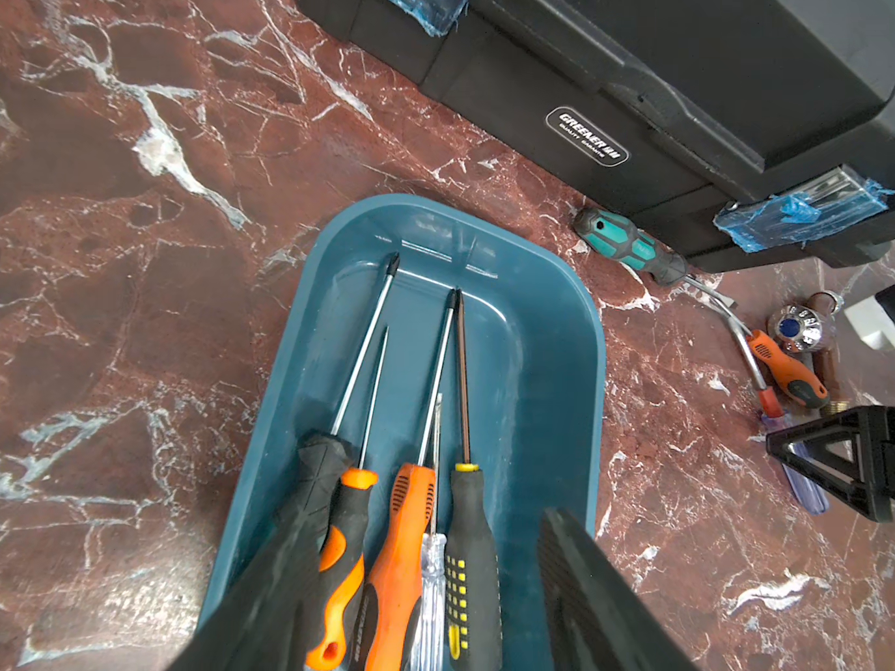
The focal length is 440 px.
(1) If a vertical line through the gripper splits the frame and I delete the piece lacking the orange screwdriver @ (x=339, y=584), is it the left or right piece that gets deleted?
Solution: Right
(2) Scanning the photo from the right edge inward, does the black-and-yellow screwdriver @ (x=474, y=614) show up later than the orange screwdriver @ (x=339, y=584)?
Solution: No
